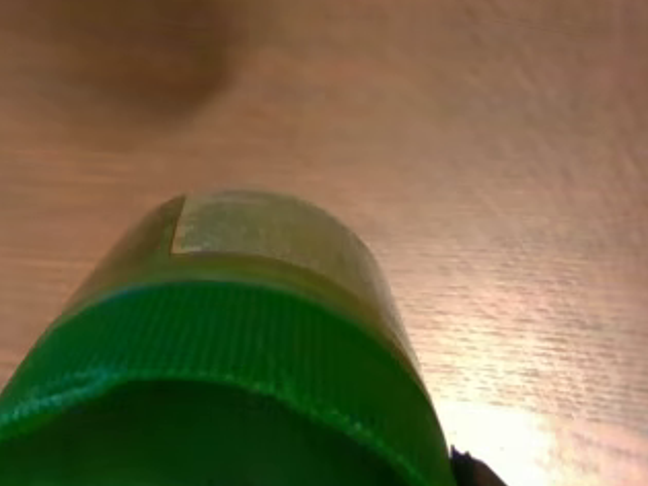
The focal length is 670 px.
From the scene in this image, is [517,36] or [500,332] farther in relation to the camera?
[500,332]

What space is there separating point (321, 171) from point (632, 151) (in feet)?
0.298

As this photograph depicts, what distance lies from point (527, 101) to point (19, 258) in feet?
0.557

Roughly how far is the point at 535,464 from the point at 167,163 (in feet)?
0.565

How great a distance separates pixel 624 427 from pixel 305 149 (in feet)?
0.494

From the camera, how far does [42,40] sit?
192mm

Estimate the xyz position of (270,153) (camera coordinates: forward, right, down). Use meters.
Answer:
(0.211, -0.017, -0.028)

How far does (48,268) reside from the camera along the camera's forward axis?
21.9cm

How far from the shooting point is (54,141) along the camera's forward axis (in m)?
0.203

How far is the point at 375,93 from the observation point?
20.7 cm

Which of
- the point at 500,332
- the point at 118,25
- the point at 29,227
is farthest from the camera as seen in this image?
the point at 500,332

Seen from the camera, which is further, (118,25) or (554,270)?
(554,270)

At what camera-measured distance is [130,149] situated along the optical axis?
206 mm

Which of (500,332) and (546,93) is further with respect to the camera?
(500,332)

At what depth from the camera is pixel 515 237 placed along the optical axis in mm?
227

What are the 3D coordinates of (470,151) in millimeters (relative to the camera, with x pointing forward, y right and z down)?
(216, 42, -28)

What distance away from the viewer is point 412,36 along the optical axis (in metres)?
0.201

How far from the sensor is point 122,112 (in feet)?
0.663

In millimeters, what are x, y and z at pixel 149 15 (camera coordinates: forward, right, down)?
(192, -52, -67)

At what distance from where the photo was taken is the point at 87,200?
0.211 metres

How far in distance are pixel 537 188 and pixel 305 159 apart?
0.071 m

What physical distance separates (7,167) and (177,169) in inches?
2.25

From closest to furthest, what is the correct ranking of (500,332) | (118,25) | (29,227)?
(118,25), (29,227), (500,332)
